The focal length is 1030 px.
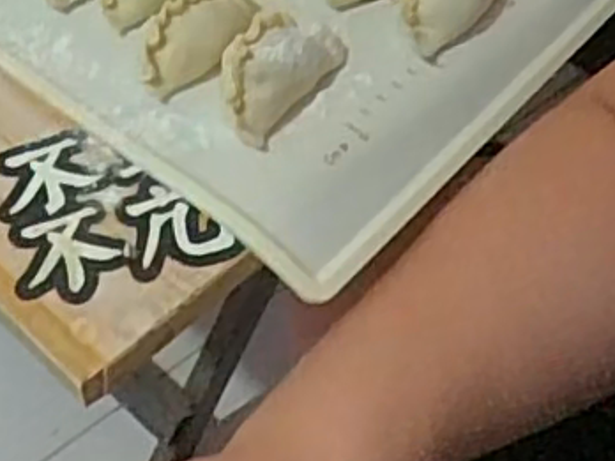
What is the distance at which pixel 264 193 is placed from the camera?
352 millimetres

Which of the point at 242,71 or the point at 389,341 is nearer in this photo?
the point at 389,341

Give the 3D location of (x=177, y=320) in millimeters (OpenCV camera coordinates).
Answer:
(-41, 29, 326)

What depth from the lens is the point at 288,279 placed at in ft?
1.104

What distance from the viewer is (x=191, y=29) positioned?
1.240 feet

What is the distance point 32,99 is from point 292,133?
0.319 feet

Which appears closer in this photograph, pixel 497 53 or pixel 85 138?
pixel 85 138

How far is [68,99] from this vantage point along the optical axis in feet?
1.218

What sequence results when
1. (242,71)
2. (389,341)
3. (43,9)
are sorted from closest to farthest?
(389,341), (242,71), (43,9)

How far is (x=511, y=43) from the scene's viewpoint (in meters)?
0.408

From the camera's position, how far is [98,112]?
1.212 feet

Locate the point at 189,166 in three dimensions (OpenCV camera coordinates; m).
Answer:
(-0.041, -0.022, 0.359)

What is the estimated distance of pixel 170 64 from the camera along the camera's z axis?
372 millimetres

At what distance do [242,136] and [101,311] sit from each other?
0.082 m

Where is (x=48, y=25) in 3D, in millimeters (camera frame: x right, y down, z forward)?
(-102, -81, 396)

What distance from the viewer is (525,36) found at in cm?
41.2

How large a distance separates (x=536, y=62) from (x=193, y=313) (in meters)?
0.175

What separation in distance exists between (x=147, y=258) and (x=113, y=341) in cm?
3.3

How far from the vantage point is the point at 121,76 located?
37.9cm

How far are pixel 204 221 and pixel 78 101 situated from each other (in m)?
0.071

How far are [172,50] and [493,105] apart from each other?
0.123 meters

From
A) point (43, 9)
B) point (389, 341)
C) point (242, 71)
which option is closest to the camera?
point (389, 341)
